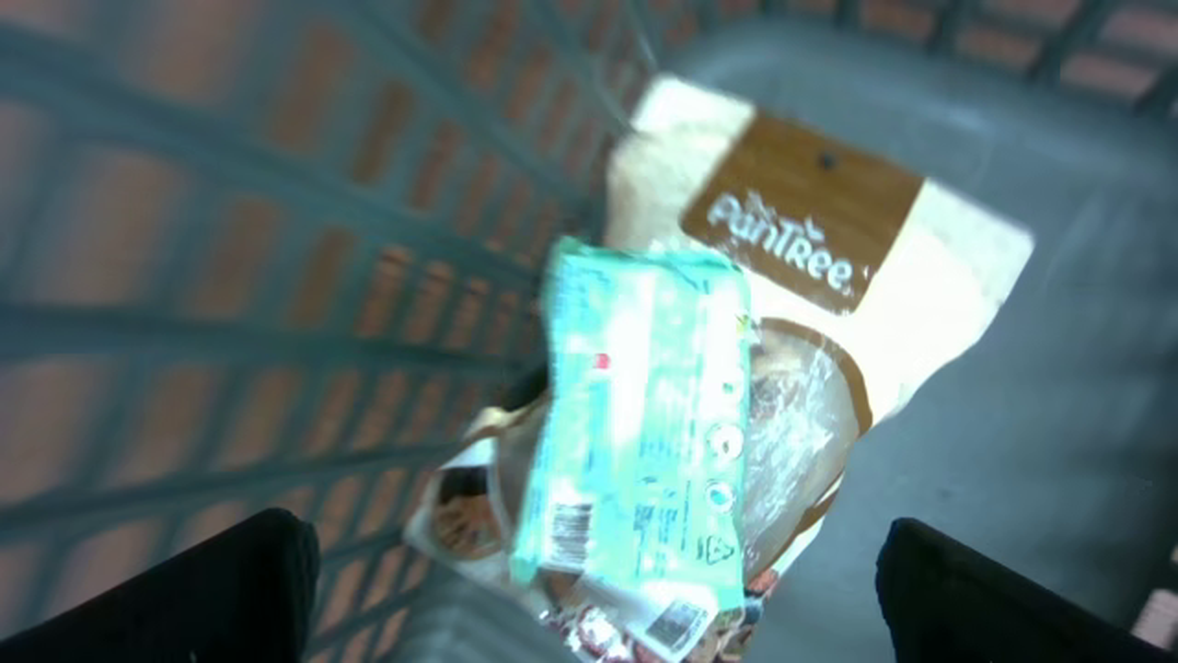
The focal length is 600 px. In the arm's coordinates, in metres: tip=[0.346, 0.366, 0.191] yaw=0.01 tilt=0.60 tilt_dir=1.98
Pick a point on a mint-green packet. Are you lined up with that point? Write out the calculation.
Mint-green packet: at (635, 479)
Spot straight below the gripper: (669, 467)
Error right in the image ≈ -0.011 m
Error up in the image ≈ -0.004 m
Image right, in the arm's axes = (cos(yaw), sin(yaw)) = (cos(0.01), sin(0.01)) = (1.000, 0.010)
Image up, in the arm's axes = (-sin(yaw), cos(yaw)) = (-0.010, 1.000)
Move = error right × image right + error up × image up = -0.011 × (1.000, 0.010) + (-0.004) × (-0.010, 1.000) = (-0.011, -0.004) m
Target = tip + move = (0.346, 0.366) + (-0.011, -0.004) = (0.335, 0.362) m
Length of the move = √((-0.011)² + (-0.004)²) = 0.012 m
Lined up (within 0.02 m)? 0.012 < 0.02, so yes
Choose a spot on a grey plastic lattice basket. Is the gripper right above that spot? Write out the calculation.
Grey plastic lattice basket: at (300, 174)
Spot straight below the gripper: (669, 467)
Error right in the image ≈ -0.062 m
Error up in the image ≈ 0.068 m
Image right, in the arm's axes = (cos(yaw), sin(yaw)) = (cos(0.01), sin(0.01)) = (1.000, 0.010)
Image up, in the arm's axes = (-sin(yaw), cos(yaw)) = (-0.010, 1.000)
Move = error right × image right + error up × image up = -0.062 × (1.000, 0.010) + 0.068 × (-0.010, 1.000) = (-0.063, 0.067) m
Target = tip + move = (0.346, 0.366) + (-0.063, 0.067) = (0.283, 0.433) m
Length of the move = √((-0.063)² + 0.067²) = 0.092 m
Lined up (within 0.02 m)? 0.092 ≥ 0.02, so no
